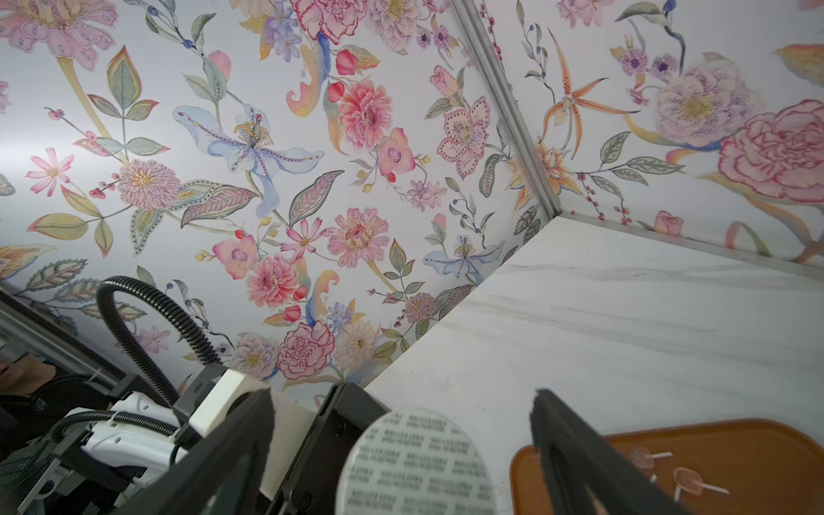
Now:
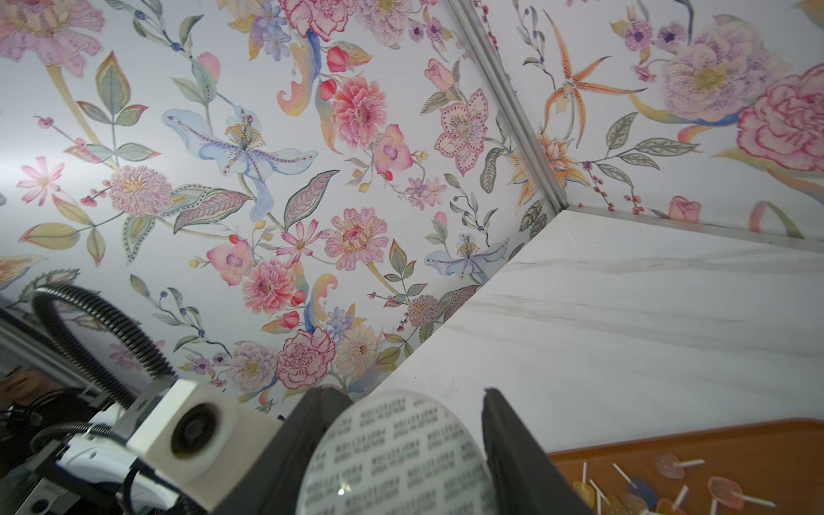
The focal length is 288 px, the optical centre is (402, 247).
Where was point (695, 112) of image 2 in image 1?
[682, 137]
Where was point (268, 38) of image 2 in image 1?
[279, 39]
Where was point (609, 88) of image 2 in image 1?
[605, 107]
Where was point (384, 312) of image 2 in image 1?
[383, 308]
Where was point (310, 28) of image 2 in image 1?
[321, 31]
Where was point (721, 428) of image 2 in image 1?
[688, 425]
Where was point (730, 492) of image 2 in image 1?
[691, 481]
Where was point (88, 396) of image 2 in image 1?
[95, 383]
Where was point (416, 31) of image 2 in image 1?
[423, 38]
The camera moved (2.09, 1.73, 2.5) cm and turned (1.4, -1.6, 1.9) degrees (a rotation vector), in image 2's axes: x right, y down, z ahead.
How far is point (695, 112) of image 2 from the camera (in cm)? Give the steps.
Match in image 1: (682, 137)
Lens distortion: small, but non-square pixels can throw off triangulation
Depth ≈ 40.5 cm
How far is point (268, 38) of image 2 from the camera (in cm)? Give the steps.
Match in image 1: (279, 39)
Lens distortion: small, but non-square pixels can throw off triangulation
Depth ≈ 55.2 cm
